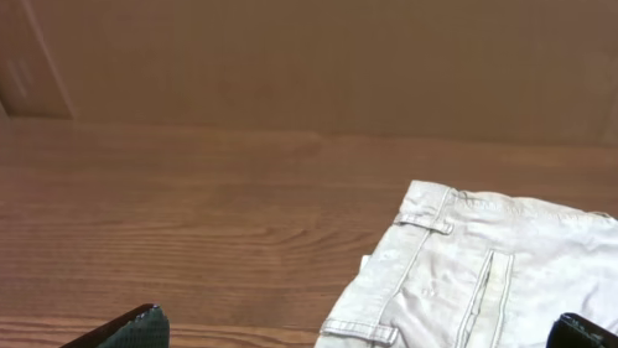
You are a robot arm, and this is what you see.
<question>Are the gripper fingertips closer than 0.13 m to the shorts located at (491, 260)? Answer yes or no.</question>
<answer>no</answer>
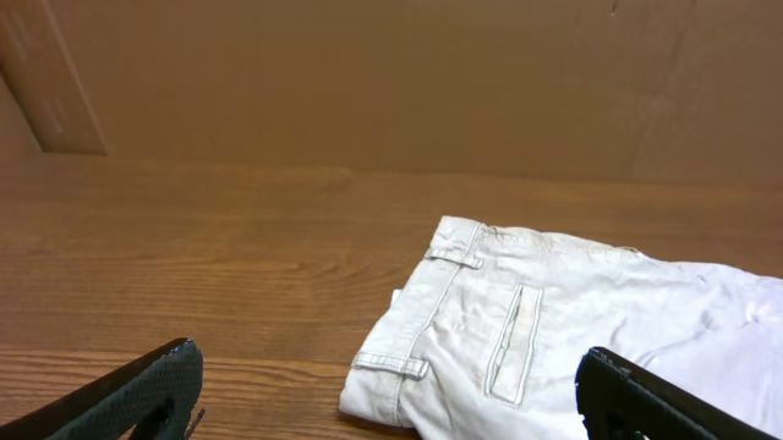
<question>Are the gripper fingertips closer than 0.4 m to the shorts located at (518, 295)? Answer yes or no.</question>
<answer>yes</answer>
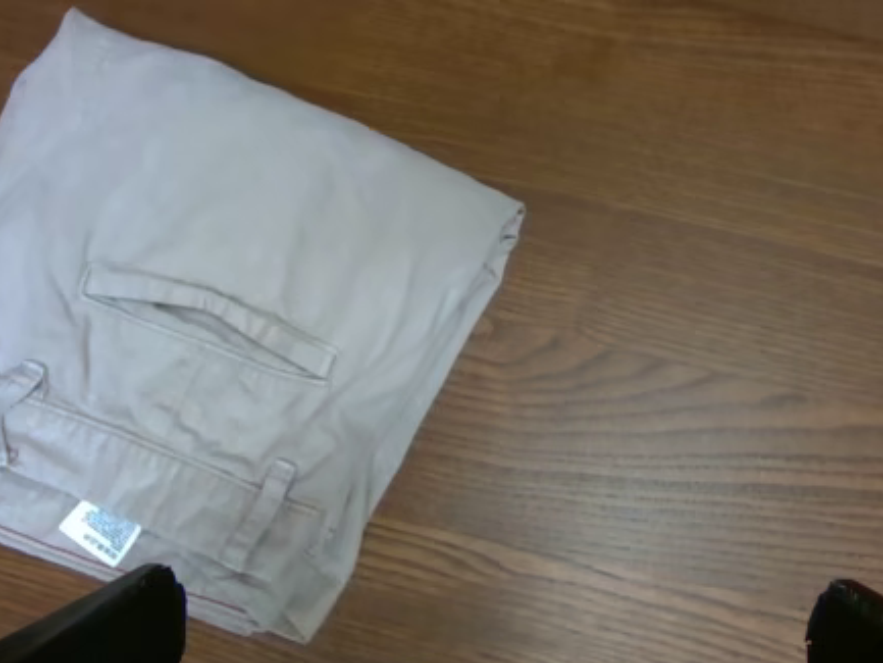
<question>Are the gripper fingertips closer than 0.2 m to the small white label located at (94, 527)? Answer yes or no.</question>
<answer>no</answer>
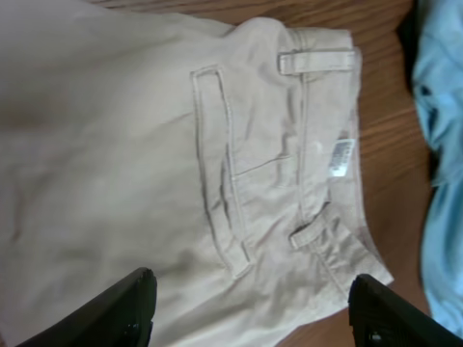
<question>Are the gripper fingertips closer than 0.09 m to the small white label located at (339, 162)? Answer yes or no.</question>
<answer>no</answer>
